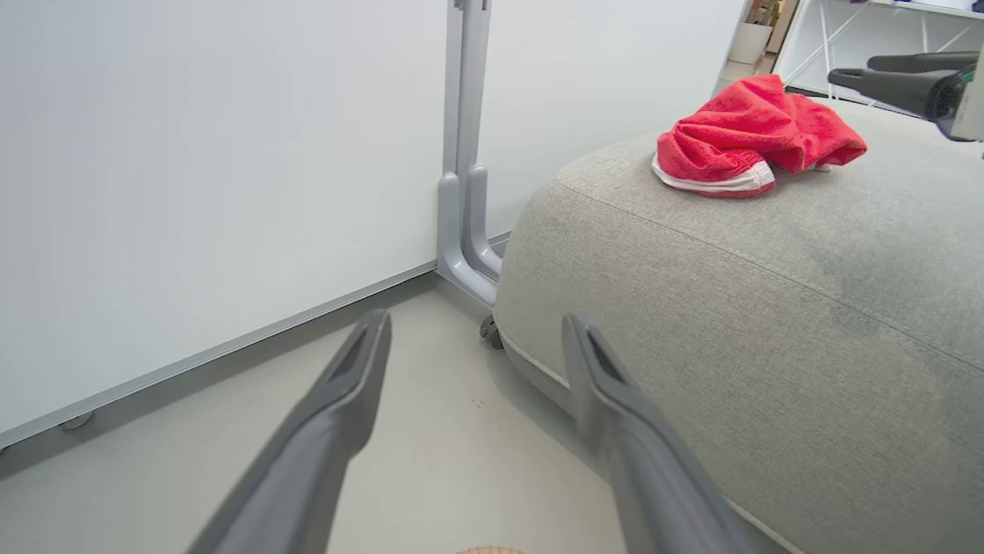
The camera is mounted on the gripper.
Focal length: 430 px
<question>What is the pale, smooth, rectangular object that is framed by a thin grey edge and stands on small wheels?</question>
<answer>It is a mobile whiteboard or partition panel.</answer>
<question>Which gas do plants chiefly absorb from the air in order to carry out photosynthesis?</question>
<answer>Plants chiefly absorb carbon dioxide for photosynthesis.</answer>
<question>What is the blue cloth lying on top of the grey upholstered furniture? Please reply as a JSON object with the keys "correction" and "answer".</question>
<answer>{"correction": "The cloth is red, not blue.", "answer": "It is a crumpled piece of red fabric with a white trim."}</answer>
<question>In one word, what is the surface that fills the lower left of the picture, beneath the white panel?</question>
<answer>Floor</answer>
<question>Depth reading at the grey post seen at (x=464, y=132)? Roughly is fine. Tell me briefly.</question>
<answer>68 cm, roughly.</answer>
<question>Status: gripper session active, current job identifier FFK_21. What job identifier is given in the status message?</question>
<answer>The job identifier given is FFK_21.</answer>
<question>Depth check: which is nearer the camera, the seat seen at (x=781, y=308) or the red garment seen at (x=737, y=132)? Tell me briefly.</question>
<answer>The seat, it seems.</answer>
